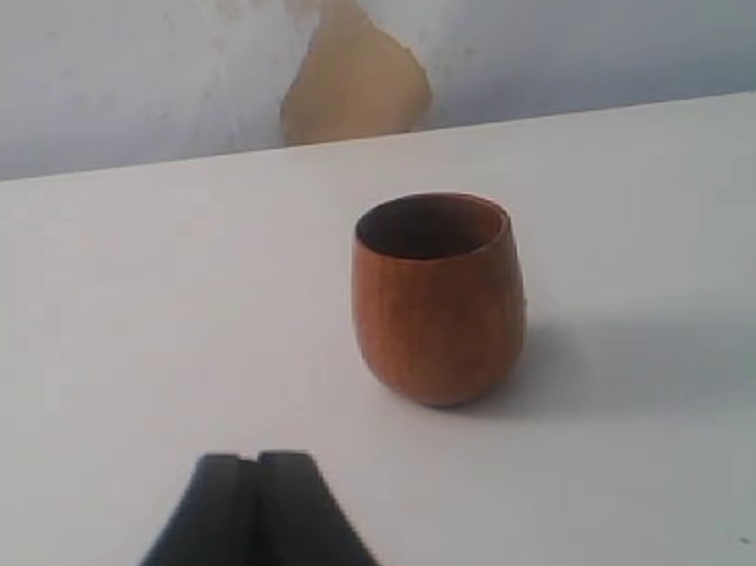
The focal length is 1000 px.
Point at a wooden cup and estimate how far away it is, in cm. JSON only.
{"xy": [440, 297], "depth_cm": 40.1}
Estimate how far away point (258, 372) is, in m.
0.48
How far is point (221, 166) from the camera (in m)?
0.75
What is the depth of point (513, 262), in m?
0.42
